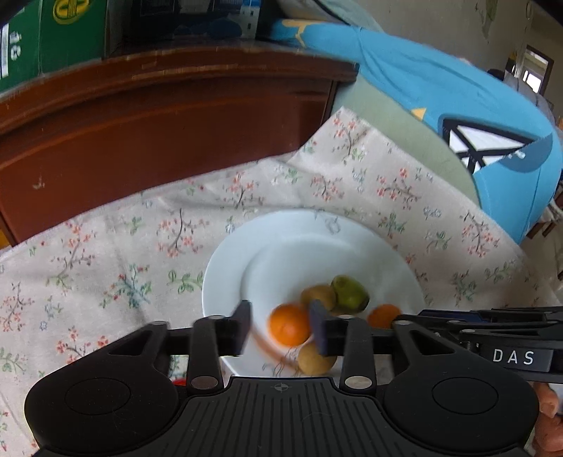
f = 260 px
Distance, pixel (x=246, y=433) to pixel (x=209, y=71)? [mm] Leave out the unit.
260

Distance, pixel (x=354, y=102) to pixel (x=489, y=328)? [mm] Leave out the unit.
337

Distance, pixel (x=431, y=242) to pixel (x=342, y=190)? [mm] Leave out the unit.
141

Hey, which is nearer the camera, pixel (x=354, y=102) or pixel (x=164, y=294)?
pixel (x=164, y=294)

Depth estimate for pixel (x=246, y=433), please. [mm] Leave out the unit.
42

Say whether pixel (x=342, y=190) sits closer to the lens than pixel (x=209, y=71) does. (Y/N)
N

